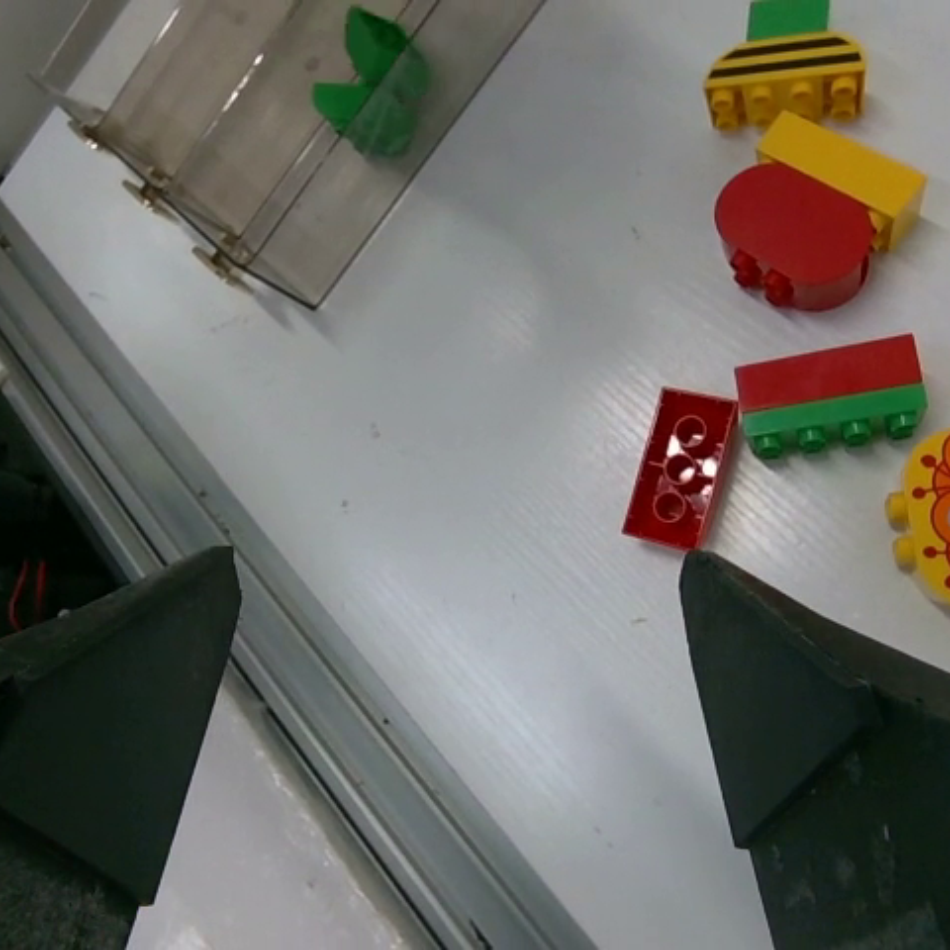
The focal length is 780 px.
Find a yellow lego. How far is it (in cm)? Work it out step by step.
Location: (828, 157)
Opposite edges: (778, 119), (913, 222)
Size in pixels = √((913 - 778)² + (222 - 119)²) = 170 px
Real size ≈ 6.7 cm
Distance from the camera = focal length × real size / size in pixels = 780 × 6.7 / 170 = 30.7 cm
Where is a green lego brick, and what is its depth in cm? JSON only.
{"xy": [850, 420], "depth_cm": 28.3}
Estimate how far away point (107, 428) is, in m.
0.489
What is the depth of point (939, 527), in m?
0.264
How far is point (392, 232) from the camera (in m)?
0.419
